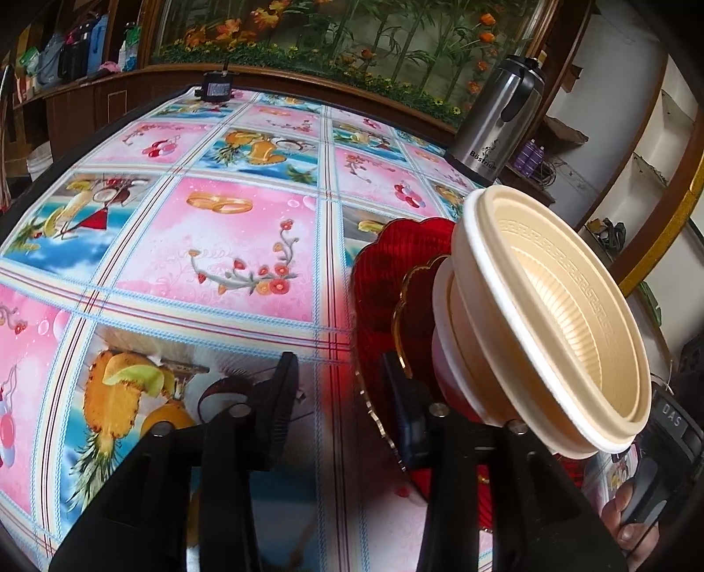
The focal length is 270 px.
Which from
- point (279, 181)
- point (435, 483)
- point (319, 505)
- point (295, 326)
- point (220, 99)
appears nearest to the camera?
point (435, 483)

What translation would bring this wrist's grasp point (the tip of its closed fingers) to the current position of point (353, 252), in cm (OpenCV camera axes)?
(1.1, -6.1, 7.0)

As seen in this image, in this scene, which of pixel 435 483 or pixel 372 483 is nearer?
pixel 435 483

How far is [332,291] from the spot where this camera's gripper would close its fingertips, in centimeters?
5.2

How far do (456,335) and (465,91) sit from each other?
1.540m

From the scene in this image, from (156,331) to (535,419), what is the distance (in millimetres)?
170

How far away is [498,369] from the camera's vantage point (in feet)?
0.252

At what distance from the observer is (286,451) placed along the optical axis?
10.2 centimetres

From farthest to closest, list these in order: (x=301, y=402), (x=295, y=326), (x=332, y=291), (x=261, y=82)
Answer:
(x=261, y=82) > (x=332, y=291) > (x=295, y=326) > (x=301, y=402)

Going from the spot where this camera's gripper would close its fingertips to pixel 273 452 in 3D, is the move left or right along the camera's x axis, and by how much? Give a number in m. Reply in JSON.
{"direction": "left", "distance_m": 0.019}

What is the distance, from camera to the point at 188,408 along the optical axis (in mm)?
99

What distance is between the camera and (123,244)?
13.7 centimetres

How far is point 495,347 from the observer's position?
7.8 cm

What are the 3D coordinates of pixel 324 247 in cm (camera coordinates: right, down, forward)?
(-1.0, -3.0, 19.5)

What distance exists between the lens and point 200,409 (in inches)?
3.97

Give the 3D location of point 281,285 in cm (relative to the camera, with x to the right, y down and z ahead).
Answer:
(-3.4, -0.2, 16.0)

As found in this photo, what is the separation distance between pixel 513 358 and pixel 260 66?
4.401 ft

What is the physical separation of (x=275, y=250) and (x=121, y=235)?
11.5 cm

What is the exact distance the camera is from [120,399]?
0.087 meters

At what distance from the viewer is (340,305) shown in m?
0.165

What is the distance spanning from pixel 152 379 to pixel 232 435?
68 mm

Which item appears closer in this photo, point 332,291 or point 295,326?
point 295,326

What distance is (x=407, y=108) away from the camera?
1.038m

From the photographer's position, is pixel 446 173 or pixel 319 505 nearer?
pixel 319 505

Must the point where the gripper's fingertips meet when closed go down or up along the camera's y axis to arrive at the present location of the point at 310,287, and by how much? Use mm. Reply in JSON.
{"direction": "up", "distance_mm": 35}

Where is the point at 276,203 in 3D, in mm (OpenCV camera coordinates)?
(-51, -69, 210)

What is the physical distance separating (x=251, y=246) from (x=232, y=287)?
37 mm
